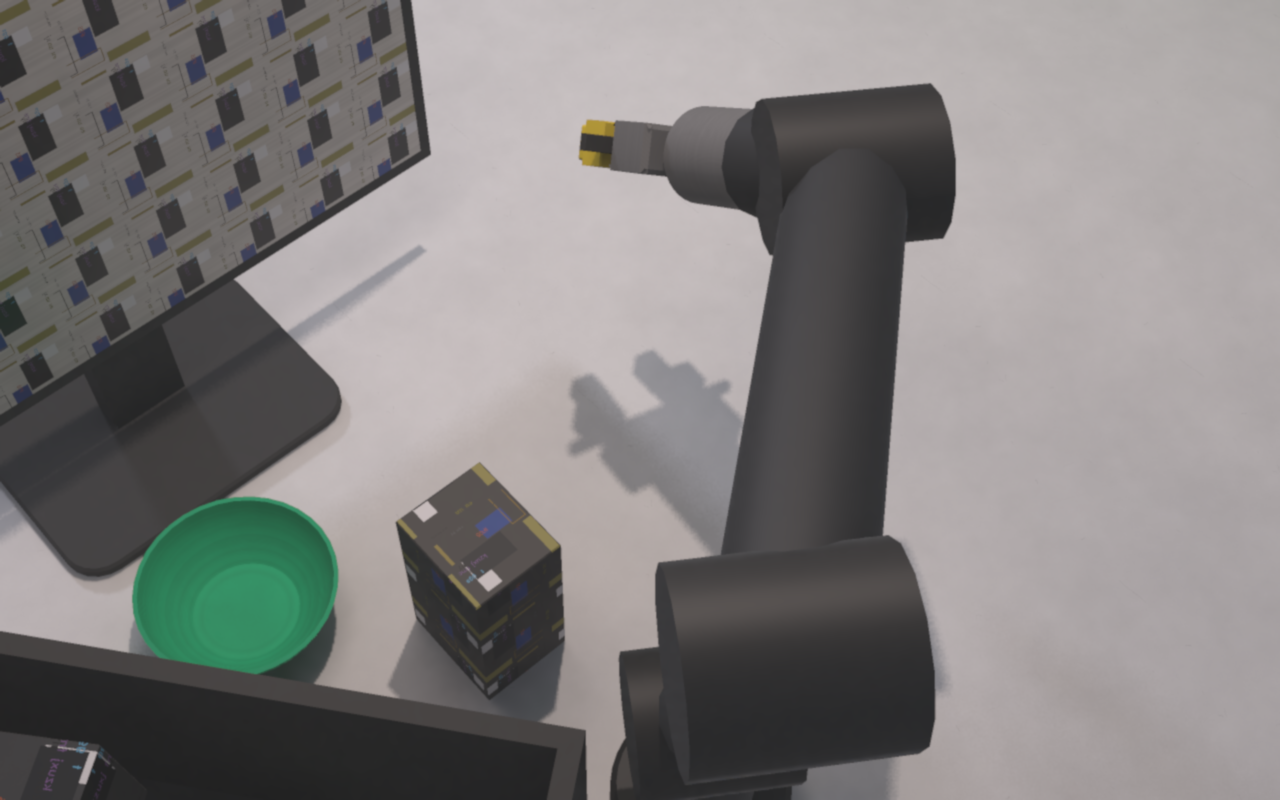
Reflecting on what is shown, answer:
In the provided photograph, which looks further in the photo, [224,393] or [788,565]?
[224,393]

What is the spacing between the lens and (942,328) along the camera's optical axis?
3.961ft

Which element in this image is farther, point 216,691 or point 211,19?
point 211,19

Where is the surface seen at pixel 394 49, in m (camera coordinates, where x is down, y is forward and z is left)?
(-0.231, 1.063, 0.162)

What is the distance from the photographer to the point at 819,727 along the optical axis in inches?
22.89

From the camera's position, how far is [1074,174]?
4.251 feet

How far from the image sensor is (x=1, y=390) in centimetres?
100.9

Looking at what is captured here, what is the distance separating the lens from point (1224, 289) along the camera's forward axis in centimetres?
123.3

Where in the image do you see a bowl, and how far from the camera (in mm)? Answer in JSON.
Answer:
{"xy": [236, 585], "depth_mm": 1072}

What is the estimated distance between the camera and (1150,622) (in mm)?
1075

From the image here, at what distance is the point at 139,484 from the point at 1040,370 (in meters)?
0.648

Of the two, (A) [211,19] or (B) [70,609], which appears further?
(B) [70,609]

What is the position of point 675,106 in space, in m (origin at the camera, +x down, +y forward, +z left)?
(-0.241, 1.329, -0.029)

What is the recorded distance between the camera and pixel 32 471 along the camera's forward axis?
3.646ft

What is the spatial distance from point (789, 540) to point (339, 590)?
53.0 cm

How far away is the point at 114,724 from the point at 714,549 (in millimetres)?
401

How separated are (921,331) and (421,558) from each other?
444mm

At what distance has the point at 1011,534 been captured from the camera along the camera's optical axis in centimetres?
111.0
